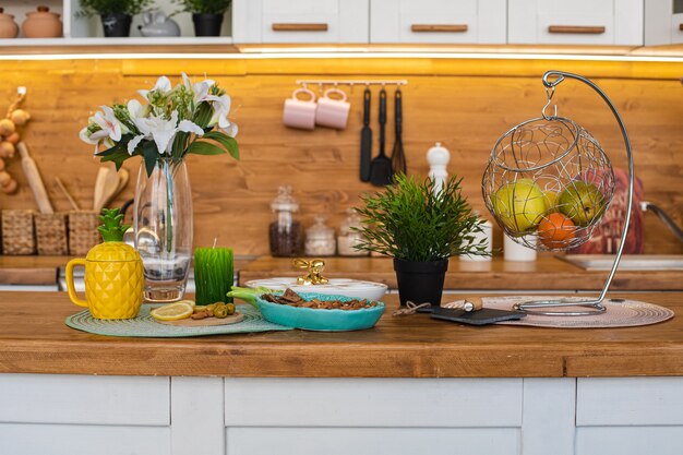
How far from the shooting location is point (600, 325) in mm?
1380

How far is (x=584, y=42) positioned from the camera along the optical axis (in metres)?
2.67

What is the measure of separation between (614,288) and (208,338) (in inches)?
61.8

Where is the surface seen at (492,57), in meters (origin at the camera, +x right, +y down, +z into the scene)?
(0.53, -0.59, 2.89)

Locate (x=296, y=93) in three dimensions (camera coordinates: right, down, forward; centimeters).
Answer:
(-17, -49, 304)

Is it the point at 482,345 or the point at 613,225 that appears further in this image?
the point at 613,225

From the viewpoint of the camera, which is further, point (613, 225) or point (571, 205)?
point (613, 225)

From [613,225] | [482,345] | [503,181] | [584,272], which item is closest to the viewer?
[482,345]

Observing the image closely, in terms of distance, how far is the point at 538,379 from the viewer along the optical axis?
4.09 ft

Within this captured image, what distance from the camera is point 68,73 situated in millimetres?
3098

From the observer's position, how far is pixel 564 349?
4.02 ft

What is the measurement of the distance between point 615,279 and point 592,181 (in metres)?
1.15

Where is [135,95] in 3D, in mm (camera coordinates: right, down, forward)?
(-759, -487, 3074)

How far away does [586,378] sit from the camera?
1248 mm

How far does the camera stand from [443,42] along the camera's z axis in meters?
2.67

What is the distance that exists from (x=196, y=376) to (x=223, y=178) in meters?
1.92

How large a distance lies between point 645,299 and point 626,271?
736 mm

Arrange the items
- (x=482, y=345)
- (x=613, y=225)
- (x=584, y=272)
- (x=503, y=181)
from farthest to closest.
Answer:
(x=613, y=225), (x=584, y=272), (x=503, y=181), (x=482, y=345)

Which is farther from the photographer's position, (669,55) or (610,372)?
(669,55)

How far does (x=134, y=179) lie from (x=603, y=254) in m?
1.73

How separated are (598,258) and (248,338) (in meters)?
1.89

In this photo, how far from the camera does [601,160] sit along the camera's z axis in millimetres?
1475

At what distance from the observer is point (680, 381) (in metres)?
1.25
